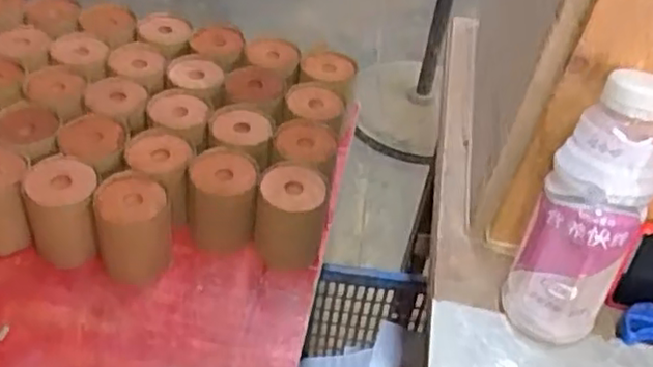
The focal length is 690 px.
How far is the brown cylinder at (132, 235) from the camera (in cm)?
81.2
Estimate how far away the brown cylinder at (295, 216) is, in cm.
85.1
